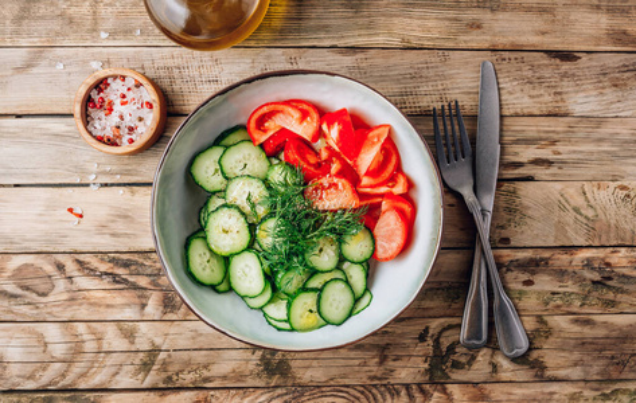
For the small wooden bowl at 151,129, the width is 3 inches.
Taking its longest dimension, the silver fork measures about 8 inches.
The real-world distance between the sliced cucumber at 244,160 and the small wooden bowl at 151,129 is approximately 3 inches.
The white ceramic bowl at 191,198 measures 8 inches across.
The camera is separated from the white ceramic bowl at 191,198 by 19 inches.
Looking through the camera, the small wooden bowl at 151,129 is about 19 inches away.
